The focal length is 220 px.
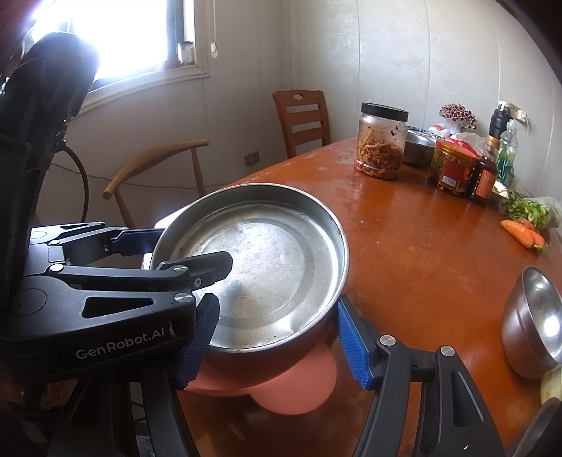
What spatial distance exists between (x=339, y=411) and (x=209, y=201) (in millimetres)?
191

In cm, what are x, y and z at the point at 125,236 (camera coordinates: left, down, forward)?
(10.7, -0.3, 12.6)

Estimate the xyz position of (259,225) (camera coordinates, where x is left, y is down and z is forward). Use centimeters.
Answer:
(1.4, -1.3, 17.9)

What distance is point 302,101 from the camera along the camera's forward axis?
1025mm

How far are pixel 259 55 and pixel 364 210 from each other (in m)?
1.191

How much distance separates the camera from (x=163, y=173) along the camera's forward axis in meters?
0.832

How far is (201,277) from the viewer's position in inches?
4.33

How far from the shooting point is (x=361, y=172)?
39.1cm

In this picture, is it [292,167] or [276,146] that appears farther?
[276,146]

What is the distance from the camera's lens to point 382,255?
21.7 centimetres

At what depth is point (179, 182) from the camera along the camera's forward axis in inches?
35.89

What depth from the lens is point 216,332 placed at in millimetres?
122

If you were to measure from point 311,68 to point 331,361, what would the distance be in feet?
4.818

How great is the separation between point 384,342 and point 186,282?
0.091m

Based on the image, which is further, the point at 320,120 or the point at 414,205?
the point at 320,120

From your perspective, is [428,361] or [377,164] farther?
[377,164]

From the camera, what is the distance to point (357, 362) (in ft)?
0.242
